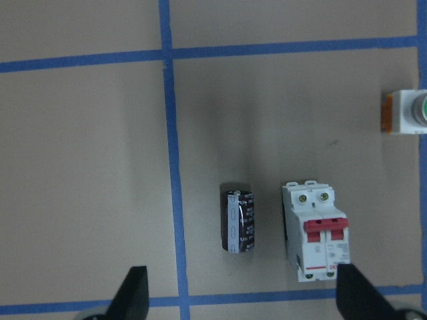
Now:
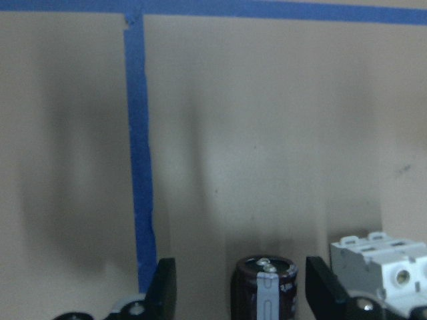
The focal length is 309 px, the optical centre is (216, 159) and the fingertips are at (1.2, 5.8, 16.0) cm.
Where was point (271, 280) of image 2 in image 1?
[234, 197]
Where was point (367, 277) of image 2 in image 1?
[288, 200]
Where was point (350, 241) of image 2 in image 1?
[292, 185]
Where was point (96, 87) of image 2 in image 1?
[149, 99]
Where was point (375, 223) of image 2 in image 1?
[313, 176]
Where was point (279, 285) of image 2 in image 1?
[238, 201]
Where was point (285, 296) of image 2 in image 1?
[242, 207]
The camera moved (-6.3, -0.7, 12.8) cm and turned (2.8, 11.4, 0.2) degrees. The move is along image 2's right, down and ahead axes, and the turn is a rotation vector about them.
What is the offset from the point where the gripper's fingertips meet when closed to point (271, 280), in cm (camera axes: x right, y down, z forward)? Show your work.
Match in image 1: (234, 197)
Lens distortion: small
Without the rotation = (234, 197) rotated by (-2.8, -11.4, -0.2) degrees = (172, 213)
Parallax in x = 172 - 271 = -99 px
Pixels from centre = 172 - 216 = -44 px
Depth = (focal length * move right - pixels from centre * move ahead) / parallax = (309 * (-6.3) - (-44) * 12.8) / (-99) = (-1946.7 - (-563.2)) / (-99) = -1383.5 / (-99) = 14.0 cm
Right of the camera = (x - centre x) * depth / focal length = (271 - 216) * 14.0 / 309 = 2.5 cm
Down from the camera = (y - centre y) * depth / focal length = (280 - 159) * 14.0 / 309 = 5.5 cm
From the fingertips = (right, down, depth) - fingertips = (2.5, 5.5, 14.0) - (1.2, 5.8, 16.0) = (1.3, -0.3, -2.0) cm
Would the fingertips close on that exact spot? yes
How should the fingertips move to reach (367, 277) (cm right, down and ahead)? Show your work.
Match in image 1: (288, 200)
Lens distortion: small
Without the rotation = (288, 200) rotated by (-2.8, -11.4, -0.2) degrees = (226, 214)
Parallax in x = 226 - 367 = -141 px
Pixels from centre = 226 - 216 = 10 px
Depth = (focal length * move right - pixels from centre * move ahead) / parallax = (309 * (-6.3) - 10 * 12.8) / (-141) = (-1946.7 - 128) / (-141) = -2074.7 / (-141) = 14.7 cm
Right of the camera = (x - centre x) * depth / focal length = (367 - 216) * 14.7 / 309 = 7.2 cm
Down from the camera = (y - centre y) * depth / focal length = (277 - 159) * 14.7 / 309 = 5.6 cm
From the fingertips = (right, down, depth) - fingertips = (7.2, 5.6, 14.7) - (1.2, 5.8, 16.0) = (6.0, -0.2, -1.3) cm
Would the fingertips close on that exact spot? no
